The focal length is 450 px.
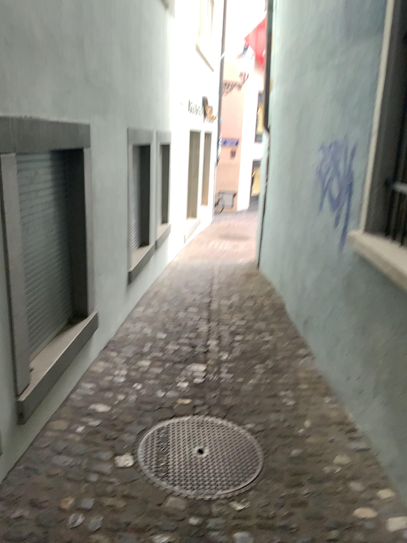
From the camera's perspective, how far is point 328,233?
350 centimetres

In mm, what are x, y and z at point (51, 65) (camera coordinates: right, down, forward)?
(-784, -1031, 2328)

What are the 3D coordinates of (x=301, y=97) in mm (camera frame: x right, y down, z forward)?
(976, -1666, 4477)

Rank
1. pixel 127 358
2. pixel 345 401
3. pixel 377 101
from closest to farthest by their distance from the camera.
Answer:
pixel 377 101 → pixel 345 401 → pixel 127 358

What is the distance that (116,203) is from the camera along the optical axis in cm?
387

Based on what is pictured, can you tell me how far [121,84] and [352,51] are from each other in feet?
6.37

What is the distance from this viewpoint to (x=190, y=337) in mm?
4117

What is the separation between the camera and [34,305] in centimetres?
260

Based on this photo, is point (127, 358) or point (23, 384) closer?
point (23, 384)

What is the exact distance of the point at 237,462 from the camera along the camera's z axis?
2.40 meters

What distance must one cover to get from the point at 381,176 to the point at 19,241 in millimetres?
2052

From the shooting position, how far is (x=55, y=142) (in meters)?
2.51

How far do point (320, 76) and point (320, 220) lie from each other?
130cm

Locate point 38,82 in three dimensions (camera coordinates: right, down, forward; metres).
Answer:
(-0.80, -0.89, 2.19)

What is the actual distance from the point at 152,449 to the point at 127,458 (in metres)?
0.14

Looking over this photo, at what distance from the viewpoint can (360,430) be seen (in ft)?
8.34

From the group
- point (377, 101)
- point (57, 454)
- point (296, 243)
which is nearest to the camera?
point (57, 454)

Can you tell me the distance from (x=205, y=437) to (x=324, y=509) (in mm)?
773

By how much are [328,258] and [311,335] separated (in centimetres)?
73

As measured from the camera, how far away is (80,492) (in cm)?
210

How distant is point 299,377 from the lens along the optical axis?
3377 millimetres

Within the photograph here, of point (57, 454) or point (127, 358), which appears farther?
point (127, 358)
